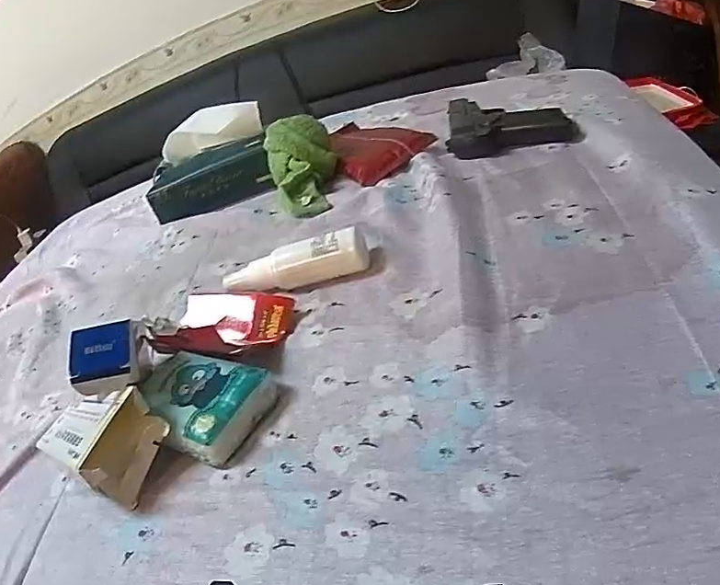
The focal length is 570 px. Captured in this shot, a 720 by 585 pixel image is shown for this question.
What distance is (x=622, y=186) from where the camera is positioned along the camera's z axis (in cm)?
37.4

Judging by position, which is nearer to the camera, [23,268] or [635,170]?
[635,170]

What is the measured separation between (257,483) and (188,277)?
0.871 ft

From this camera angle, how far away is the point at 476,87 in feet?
2.29

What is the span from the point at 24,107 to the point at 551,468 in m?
2.40

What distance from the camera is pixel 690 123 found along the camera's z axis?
962mm

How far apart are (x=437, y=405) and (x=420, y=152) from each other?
32.6cm

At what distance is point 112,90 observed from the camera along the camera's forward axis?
187.5 cm

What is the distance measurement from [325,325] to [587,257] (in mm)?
158

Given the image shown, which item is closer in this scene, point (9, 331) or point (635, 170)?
point (635, 170)

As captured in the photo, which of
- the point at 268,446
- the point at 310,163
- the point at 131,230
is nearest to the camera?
the point at 268,446

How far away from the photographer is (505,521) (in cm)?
18.5

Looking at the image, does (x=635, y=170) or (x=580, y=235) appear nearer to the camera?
(x=580, y=235)

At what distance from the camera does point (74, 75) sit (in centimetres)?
185.0

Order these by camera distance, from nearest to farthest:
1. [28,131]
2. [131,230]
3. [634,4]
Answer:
[131,230], [634,4], [28,131]

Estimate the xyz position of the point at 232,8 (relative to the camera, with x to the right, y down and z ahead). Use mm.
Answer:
(-402, -972, 1684)

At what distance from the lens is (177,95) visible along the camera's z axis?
1.66 metres

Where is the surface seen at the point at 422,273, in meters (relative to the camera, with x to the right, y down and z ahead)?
(0.037, -0.012, 0.342)

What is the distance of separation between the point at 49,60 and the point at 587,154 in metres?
2.10

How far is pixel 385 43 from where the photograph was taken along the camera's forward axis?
1469 millimetres

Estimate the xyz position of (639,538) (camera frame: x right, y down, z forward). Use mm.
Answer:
(96, 77, 161)

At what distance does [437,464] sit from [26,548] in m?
0.23

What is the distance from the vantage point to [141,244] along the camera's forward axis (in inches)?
23.34
